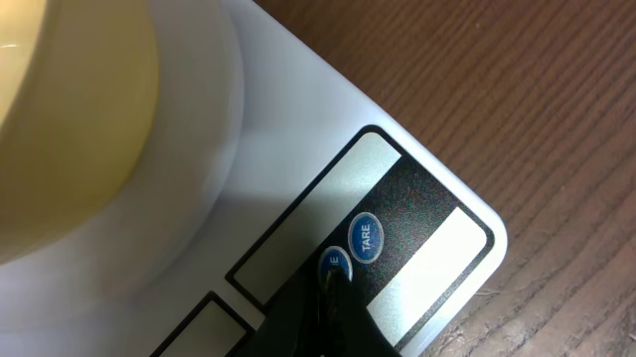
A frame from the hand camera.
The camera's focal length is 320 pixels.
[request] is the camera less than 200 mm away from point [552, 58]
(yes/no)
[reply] yes
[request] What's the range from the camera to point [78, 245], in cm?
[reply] 9.0 cm.
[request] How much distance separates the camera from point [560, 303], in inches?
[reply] Its depth is about 4.4 in.
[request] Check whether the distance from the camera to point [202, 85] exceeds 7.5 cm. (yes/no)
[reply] yes
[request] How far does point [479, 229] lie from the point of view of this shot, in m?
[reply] 0.101 m.
